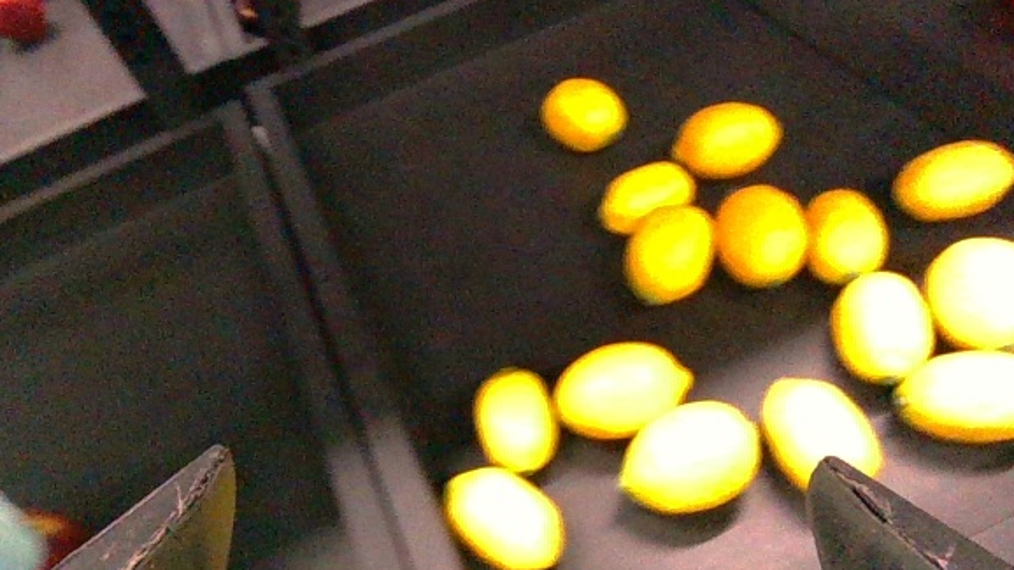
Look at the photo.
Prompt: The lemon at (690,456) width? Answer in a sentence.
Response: The lemon at (690,456) is roughly 6.3 centimetres across.

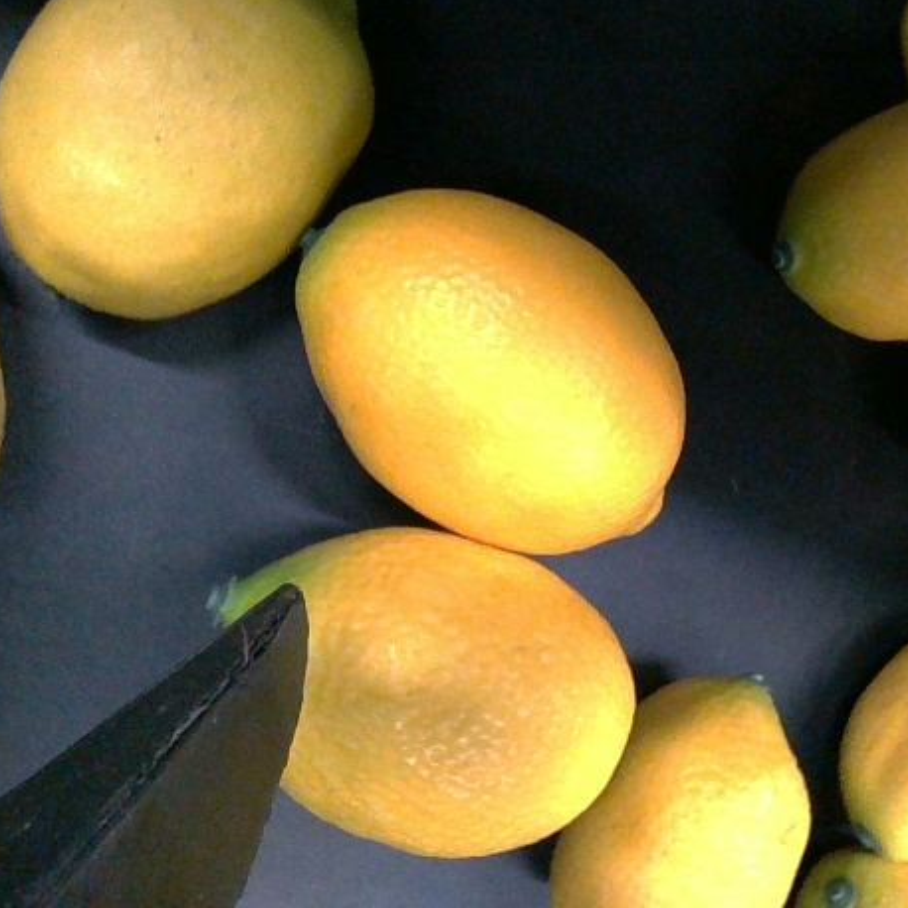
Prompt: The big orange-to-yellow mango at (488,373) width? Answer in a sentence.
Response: The big orange-to-yellow mango at (488,373) is roughly 8.0 centimetres across.

